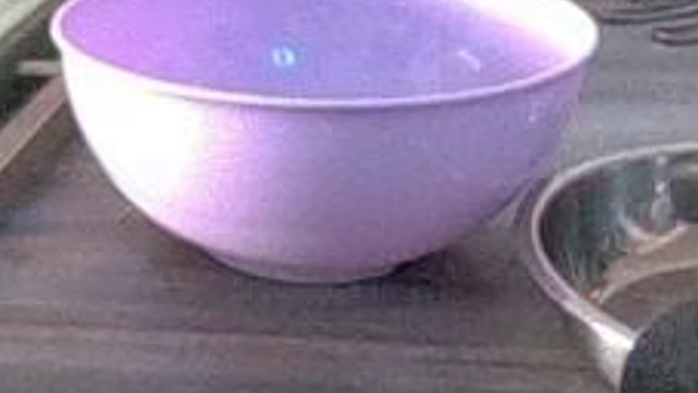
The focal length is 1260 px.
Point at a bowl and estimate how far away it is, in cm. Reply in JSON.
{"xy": [321, 108], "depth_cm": 26.5}
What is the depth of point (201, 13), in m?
0.38
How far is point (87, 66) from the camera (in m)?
0.29
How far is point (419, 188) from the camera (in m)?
0.28
